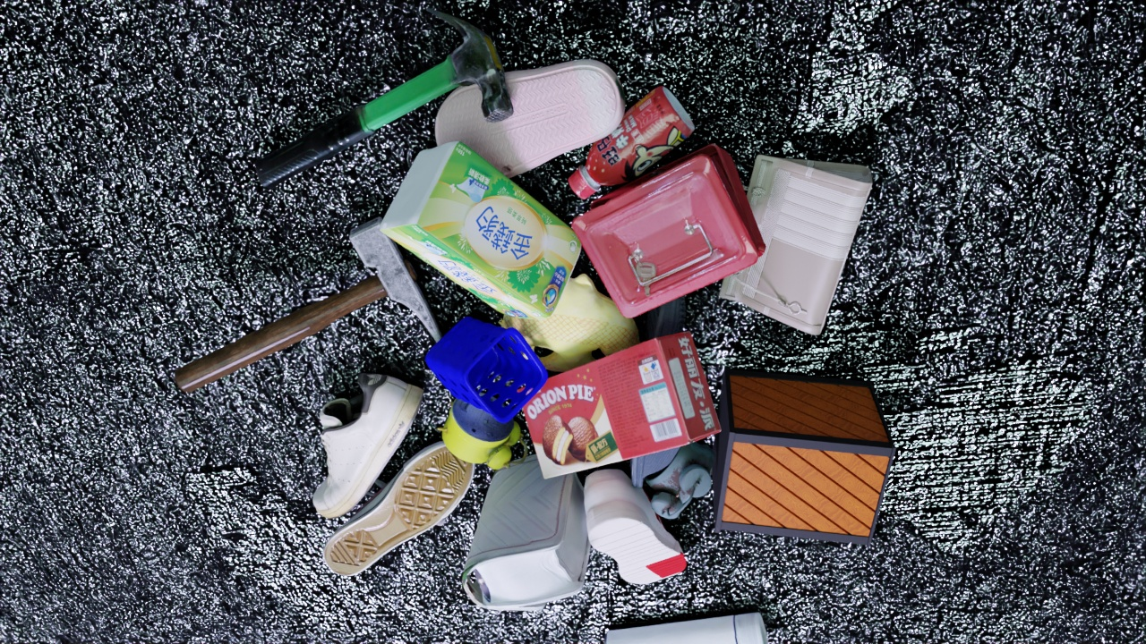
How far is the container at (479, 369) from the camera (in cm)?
95.6
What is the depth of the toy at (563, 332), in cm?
96.3
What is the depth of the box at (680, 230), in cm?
84.8
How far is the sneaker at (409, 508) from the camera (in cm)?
110.8
